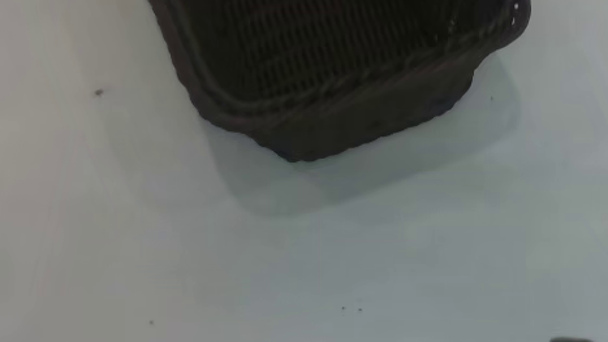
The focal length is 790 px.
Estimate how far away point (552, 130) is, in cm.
52.2
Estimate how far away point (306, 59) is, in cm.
53.6
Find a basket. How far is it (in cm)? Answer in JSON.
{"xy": [331, 11], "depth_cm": 55.8}
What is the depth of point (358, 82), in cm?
41.4
